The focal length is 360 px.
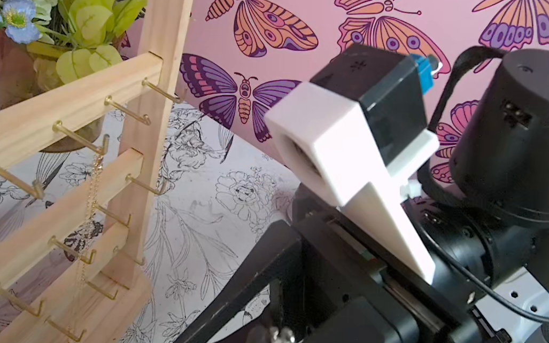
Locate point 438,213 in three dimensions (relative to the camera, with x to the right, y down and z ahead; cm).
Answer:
(8.6, 2.0, 19.1)

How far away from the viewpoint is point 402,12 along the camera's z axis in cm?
57.5

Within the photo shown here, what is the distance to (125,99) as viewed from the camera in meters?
0.245

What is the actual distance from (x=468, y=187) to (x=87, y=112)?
21.5 centimetres

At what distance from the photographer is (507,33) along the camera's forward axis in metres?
0.536

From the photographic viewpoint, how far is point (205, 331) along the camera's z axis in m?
0.158

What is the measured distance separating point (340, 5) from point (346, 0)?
0.013 m

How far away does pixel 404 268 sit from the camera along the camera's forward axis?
154 mm

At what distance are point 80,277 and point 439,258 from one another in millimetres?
288

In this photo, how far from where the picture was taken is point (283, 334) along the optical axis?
9.4cm

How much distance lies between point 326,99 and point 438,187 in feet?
0.346

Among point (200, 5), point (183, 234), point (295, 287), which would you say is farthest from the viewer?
point (200, 5)

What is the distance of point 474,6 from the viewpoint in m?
0.536

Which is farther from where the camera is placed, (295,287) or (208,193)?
(208,193)

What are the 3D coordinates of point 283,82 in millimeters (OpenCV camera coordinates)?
(17, -167, 704)

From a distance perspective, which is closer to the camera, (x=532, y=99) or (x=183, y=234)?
(x=532, y=99)

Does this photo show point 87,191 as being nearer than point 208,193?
Yes

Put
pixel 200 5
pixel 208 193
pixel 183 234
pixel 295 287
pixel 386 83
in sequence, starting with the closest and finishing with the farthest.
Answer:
pixel 386 83, pixel 295 287, pixel 183 234, pixel 208 193, pixel 200 5

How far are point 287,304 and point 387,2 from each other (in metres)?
0.540

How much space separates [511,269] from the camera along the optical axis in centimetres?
19.7

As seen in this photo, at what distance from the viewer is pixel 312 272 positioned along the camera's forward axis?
0.569ft

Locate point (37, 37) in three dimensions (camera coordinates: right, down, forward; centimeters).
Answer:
(-27.0, -14.4, 40.0)

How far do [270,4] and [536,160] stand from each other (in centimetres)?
58.7
